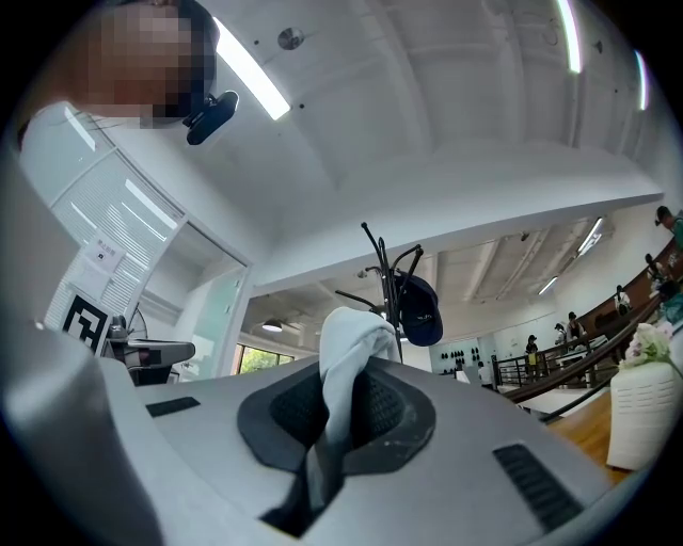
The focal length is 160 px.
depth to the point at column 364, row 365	3.4 inches.
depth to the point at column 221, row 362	41.4 inches.
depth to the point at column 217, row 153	49.2 inches.
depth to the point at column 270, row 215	77.5 inches.
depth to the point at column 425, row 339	16.8 inches.
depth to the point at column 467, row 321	152.0 inches.
